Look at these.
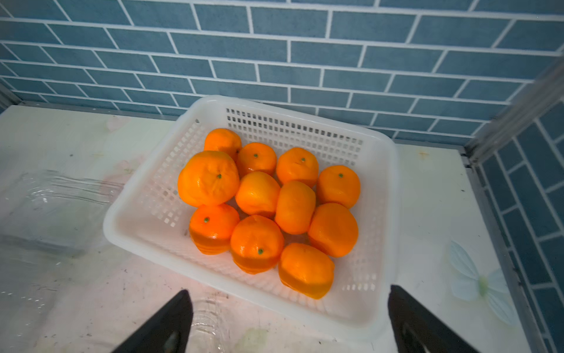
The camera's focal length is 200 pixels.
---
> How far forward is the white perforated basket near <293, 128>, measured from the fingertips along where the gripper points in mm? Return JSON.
{"answer_mm": 295}
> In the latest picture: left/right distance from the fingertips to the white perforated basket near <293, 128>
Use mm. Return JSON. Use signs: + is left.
{"left_mm": -13}
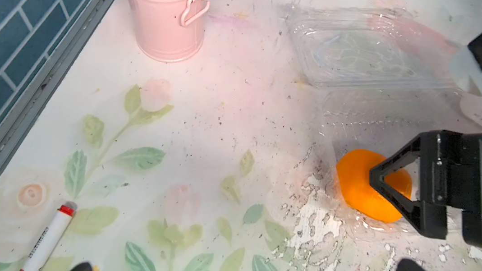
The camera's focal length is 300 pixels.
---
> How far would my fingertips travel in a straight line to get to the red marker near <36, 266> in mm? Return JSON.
{"answer_mm": 277}
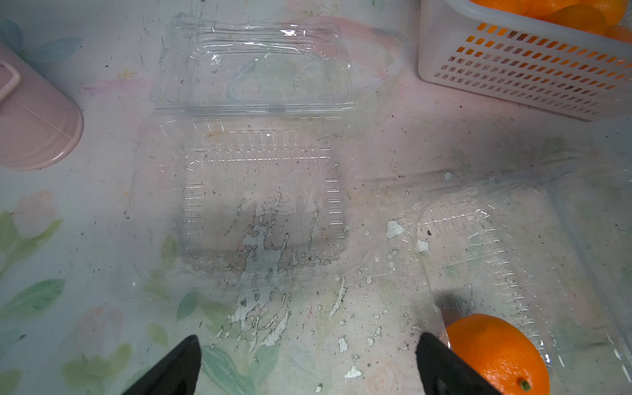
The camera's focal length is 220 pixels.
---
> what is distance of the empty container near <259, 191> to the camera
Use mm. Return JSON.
{"answer_mm": 246}
